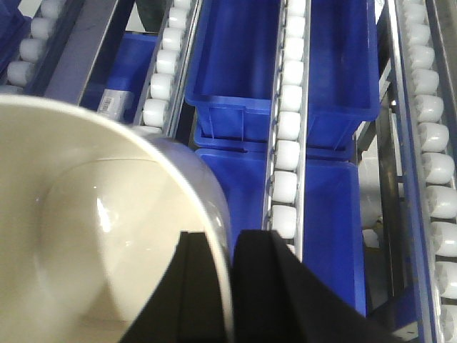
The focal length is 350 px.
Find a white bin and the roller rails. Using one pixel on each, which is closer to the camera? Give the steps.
White bin: pixel (93, 229), depth ≈ 16.9 cm
Roller rails: pixel (285, 121), depth ≈ 37.8 cm
Compare the depths: 16.9 < 37.8
Closer to the camera: white bin
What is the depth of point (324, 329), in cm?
6.6
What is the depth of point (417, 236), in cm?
34.0
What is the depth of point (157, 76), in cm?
40.3
